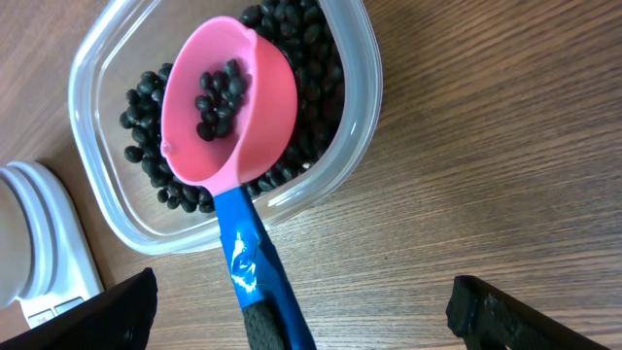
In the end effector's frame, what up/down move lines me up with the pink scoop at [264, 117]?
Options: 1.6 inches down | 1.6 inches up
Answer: 1.6 inches up
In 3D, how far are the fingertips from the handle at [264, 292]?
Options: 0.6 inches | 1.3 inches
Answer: 0.6 inches
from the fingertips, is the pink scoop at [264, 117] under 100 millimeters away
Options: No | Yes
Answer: Yes
